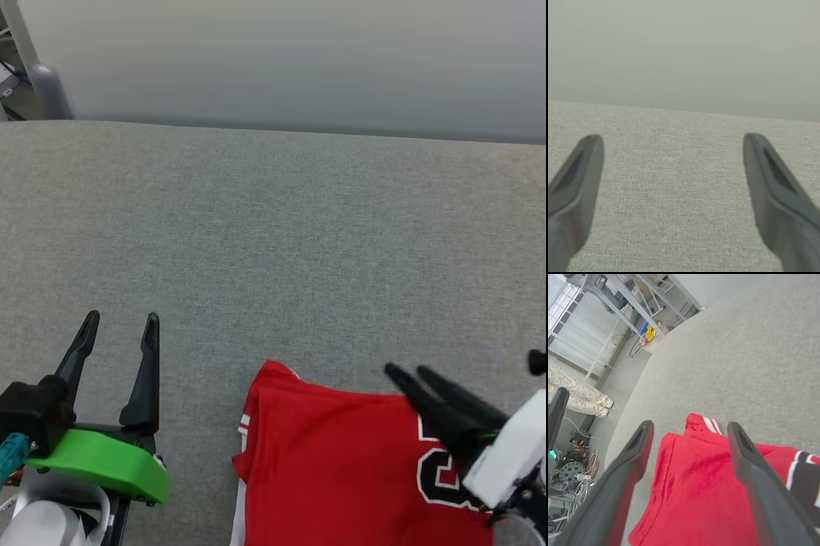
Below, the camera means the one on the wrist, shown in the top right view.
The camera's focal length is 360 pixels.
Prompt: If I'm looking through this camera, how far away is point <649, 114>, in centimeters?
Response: Point <649, 114> has a depth from the camera of 45.2 cm.

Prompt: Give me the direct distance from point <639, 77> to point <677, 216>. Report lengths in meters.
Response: The estimated distance from point <677, 216> to point <639, 77> is 0.439 m.

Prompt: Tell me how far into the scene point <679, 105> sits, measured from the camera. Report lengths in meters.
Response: The distance from the camera to point <679, 105> is 0.722 m.

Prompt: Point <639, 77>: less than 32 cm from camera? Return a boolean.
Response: false

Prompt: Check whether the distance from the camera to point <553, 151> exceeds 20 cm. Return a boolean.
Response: true

